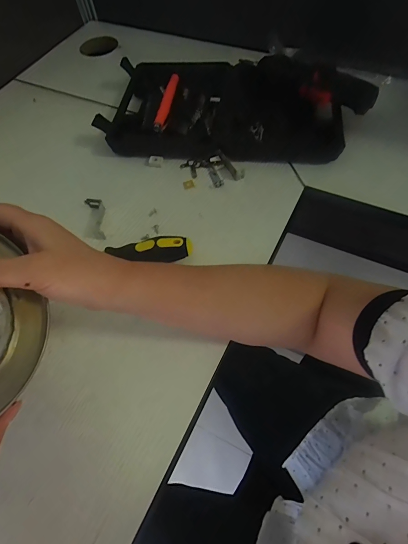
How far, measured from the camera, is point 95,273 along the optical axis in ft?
0.768

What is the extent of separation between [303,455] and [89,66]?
79.7 centimetres

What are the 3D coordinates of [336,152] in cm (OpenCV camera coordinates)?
(17.9, -16.1, 43.6)

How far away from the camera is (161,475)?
0.964ft

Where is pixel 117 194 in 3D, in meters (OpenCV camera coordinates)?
(-0.122, -0.111, 0.457)

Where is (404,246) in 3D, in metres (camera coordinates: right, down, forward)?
(0.283, -0.036, 0.454)

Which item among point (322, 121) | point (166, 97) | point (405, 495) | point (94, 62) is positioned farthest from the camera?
point (94, 62)

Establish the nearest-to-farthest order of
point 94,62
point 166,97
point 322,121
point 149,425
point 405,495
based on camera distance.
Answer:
point 405,495
point 149,425
point 322,121
point 166,97
point 94,62

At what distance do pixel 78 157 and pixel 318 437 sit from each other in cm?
56.1

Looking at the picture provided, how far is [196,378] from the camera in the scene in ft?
1.088

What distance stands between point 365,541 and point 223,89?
576 millimetres

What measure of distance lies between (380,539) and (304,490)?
277mm

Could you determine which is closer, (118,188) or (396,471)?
(396,471)

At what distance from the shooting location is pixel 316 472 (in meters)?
0.461

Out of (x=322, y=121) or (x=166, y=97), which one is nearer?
(x=322, y=121)

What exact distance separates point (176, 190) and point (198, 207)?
0.049 m

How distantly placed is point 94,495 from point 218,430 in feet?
2.410

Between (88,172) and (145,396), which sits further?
(88,172)

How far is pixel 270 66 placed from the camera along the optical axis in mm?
505

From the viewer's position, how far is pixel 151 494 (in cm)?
28.6

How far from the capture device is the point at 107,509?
27.9 cm

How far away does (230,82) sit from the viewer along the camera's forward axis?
52.7 cm

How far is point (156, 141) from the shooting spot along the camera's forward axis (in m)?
0.495
